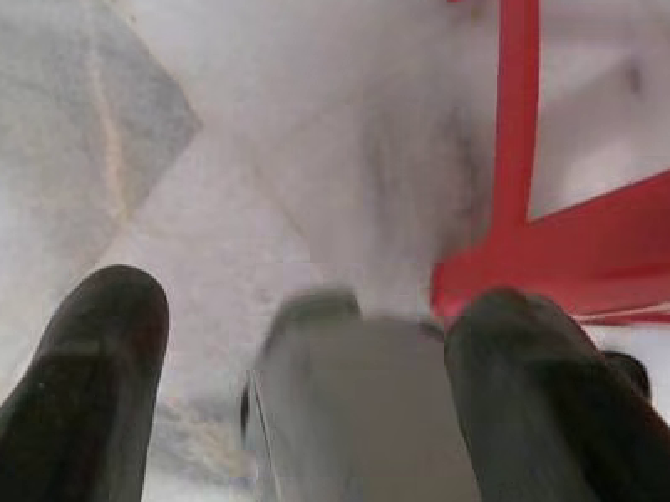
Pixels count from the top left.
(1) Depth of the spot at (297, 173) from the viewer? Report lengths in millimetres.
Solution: 601 mm
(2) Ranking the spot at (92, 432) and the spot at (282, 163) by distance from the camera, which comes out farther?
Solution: The spot at (282, 163)
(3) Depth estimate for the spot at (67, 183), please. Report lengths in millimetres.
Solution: 572 mm
